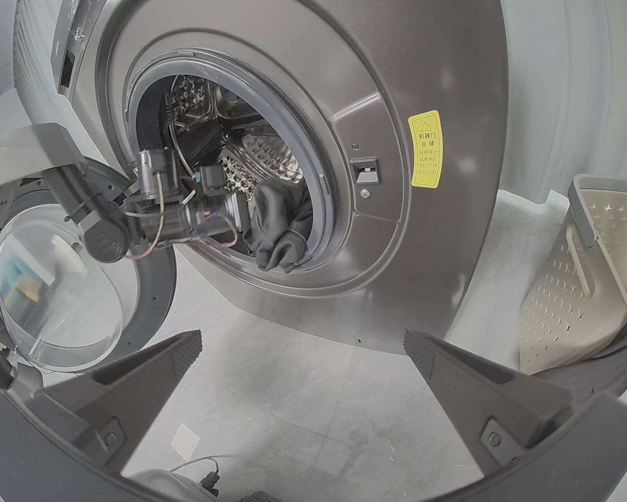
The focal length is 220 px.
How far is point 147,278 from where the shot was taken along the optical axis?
36.4 cm

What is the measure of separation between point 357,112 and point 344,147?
3.0cm

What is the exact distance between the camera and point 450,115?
3.99 inches

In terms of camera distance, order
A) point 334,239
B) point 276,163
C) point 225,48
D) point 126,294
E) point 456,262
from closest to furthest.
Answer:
point 225,48 → point 456,262 → point 334,239 → point 126,294 → point 276,163

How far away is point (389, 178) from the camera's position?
155mm

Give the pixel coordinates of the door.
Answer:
[55, 297]

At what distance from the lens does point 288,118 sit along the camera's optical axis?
0.14m

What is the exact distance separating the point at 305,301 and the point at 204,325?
1.663ft

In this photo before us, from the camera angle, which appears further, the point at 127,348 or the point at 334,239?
the point at 127,348

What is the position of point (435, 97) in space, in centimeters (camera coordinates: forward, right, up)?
(9.7, 7.2, 8.5)

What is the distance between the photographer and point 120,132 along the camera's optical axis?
0.23 m

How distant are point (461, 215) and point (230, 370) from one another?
660 mm

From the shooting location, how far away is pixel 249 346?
60.8 centimetres

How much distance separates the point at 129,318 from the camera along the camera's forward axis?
0.36 m

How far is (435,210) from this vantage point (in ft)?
0.52

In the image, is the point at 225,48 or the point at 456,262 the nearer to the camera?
the point at 225,48

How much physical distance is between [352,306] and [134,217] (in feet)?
1.09

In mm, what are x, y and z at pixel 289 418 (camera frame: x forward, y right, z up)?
(448, -49, -395)

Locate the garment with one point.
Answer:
(281, 225)
